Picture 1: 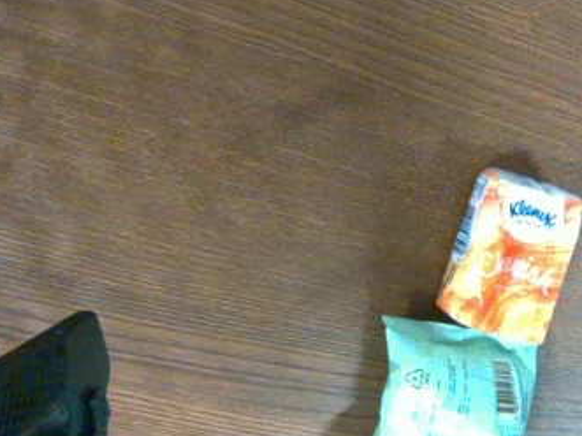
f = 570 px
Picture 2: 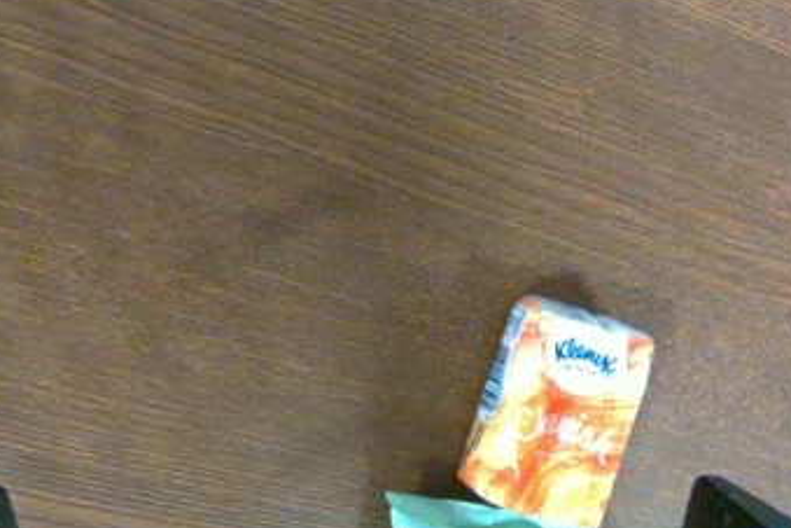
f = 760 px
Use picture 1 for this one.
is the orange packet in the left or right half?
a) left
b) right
b

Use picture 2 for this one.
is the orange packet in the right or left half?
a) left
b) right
b

